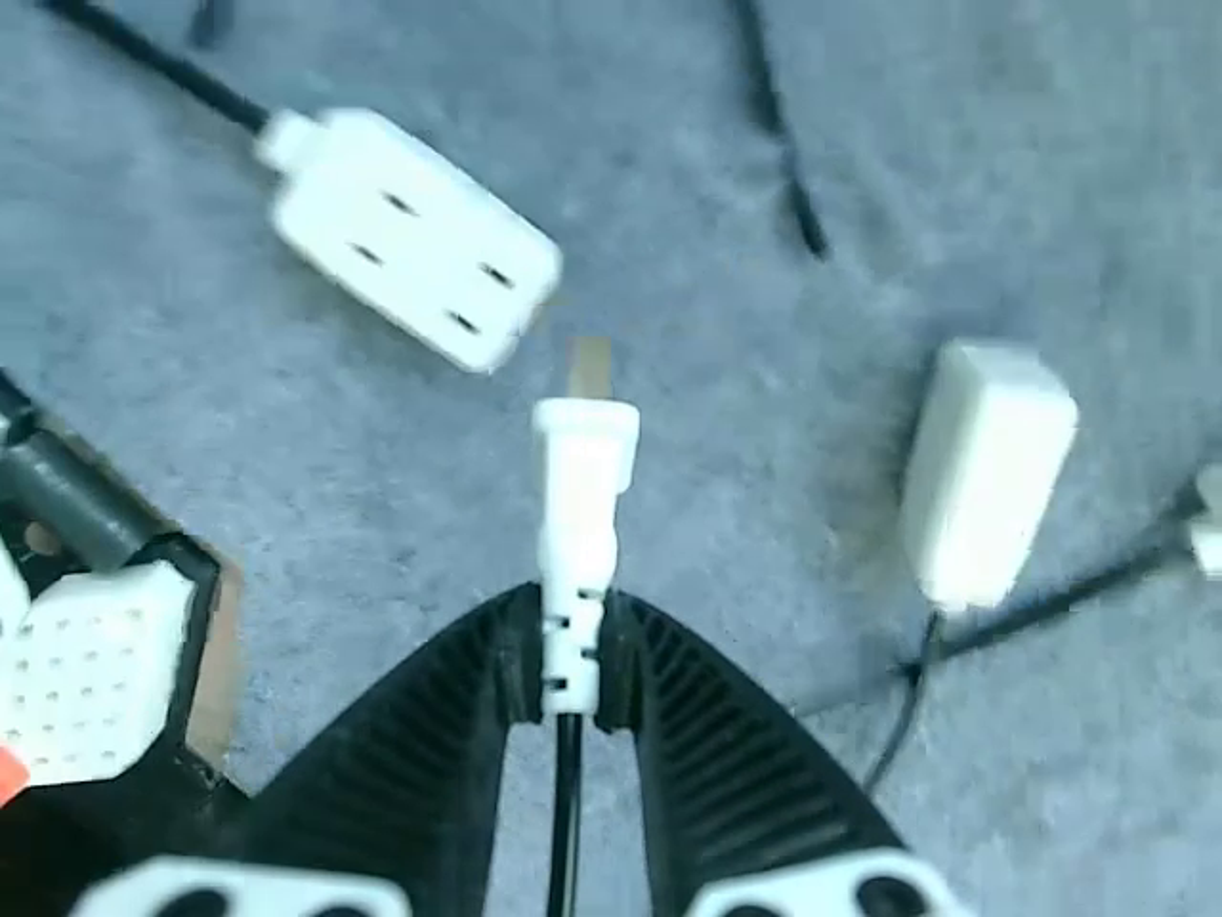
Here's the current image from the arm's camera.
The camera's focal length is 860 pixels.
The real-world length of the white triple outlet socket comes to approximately 6 centimetres.
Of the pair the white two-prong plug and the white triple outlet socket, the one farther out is the white triple outlet socket.
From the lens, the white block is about 17 centimetres away.
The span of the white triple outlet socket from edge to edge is 3 centimetres.
